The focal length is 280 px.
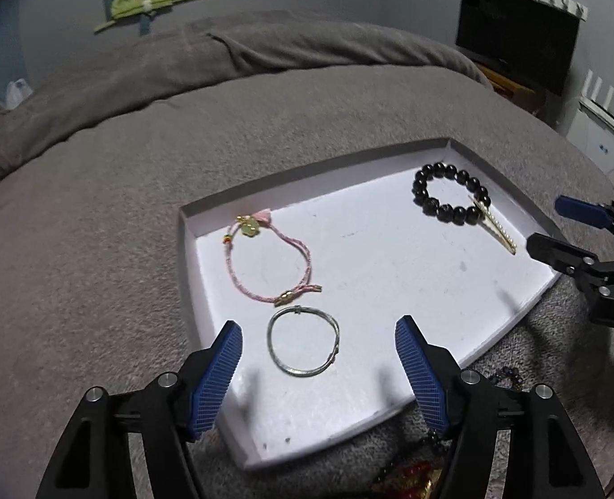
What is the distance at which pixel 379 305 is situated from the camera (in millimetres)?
181

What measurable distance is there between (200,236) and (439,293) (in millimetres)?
198

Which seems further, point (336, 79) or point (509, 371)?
point (336, 79)

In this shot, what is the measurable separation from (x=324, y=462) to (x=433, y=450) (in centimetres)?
6.3

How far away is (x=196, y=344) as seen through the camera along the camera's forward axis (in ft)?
0.448

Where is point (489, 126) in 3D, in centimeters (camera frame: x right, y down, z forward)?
(31.5, -21.7, 36.9)

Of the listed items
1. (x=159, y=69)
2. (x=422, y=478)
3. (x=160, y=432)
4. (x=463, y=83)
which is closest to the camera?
(x=160, y=432)

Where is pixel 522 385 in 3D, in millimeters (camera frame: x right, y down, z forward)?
(143, 91, 125)

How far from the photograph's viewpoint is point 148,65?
47.1cm

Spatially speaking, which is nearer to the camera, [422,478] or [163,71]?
[422,478]

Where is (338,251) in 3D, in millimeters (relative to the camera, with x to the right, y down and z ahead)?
(24, 2, 212)

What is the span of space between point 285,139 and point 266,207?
0.454ft

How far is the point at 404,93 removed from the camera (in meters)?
0.445

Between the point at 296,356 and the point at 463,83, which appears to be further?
the point at 463,83

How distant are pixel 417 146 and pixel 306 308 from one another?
205 millimetres

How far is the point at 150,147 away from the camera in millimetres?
355

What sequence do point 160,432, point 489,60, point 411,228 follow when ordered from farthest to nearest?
1. point 489,60
2. point 411,228
3. point 160,432

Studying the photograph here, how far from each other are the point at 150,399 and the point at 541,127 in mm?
738

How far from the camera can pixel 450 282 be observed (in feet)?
0.618

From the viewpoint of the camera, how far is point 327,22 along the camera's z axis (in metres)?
0.563

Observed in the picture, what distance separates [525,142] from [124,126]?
758mm

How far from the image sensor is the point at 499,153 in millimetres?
310

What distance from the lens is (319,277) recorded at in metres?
0.198
